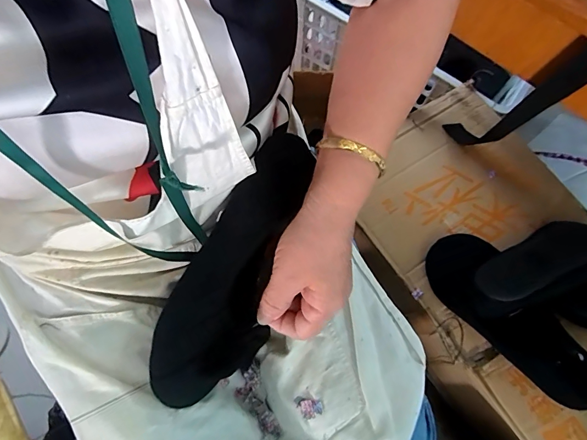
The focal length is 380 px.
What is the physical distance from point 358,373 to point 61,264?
281 millimetres

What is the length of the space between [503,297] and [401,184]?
22.0cm

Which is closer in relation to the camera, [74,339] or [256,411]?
[74,339]

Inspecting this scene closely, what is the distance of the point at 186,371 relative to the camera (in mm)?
310

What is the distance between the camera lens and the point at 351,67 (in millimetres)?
303

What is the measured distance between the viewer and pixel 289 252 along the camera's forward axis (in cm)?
28.6

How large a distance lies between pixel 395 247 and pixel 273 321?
29.4 cm

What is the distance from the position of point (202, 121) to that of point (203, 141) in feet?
0.05

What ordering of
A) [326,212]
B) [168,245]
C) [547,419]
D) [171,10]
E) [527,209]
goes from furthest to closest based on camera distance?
[527,209] > [547,419] > [168,245] > [326,212] > [171,10]

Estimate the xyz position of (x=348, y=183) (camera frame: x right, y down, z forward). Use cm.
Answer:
(4.0, -2.6, 28.1)

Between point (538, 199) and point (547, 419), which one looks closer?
point (547, 419)

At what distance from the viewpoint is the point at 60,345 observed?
0.34m

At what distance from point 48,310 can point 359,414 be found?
0.30m

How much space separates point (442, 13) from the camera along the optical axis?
0.28 meters

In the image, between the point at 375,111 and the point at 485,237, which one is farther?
the point at 485,237

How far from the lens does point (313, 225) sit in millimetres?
281

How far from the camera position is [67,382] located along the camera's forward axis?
0.34m

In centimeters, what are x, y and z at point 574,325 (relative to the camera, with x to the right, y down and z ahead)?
(35.4, 13.4, 47.8)

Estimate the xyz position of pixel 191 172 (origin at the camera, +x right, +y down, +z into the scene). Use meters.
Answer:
(-0.064, -0.030, 0.242)

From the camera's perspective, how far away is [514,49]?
1.442 ft

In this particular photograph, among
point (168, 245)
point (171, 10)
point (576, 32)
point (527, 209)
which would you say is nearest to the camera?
point (171, 10)

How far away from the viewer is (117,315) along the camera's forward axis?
13.77 inches

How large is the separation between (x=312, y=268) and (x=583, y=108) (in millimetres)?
391
